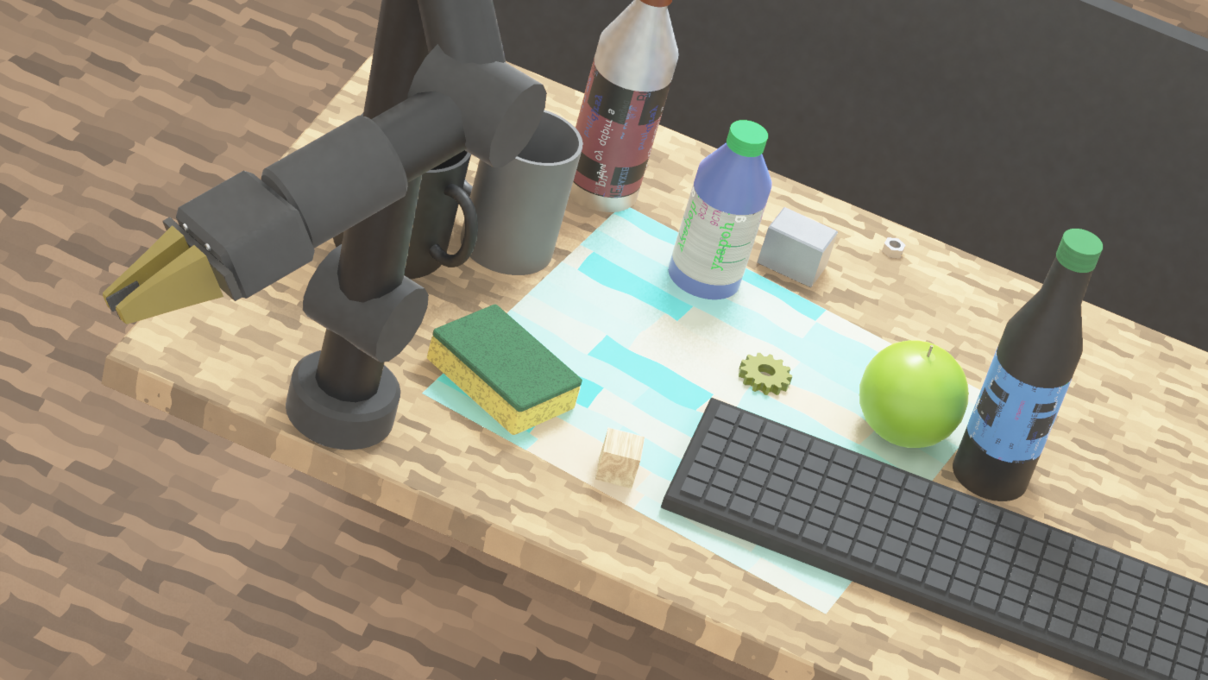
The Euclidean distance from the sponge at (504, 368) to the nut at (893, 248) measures forty-two centimetres.
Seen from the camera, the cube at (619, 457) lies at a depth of two hundred forty-eight centimetres.
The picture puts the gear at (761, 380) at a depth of two hundred sixty-two centimetres.
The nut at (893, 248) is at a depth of two hundred seventy-nine centimetres.
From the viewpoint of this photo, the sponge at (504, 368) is two hundred fifty-two centimetres away.
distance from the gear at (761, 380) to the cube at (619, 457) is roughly eighteen centimetres
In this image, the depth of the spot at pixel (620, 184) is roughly two hundred seventy-four centimetres.
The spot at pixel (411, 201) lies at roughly two hundred thirty-three centimetres from the camera.
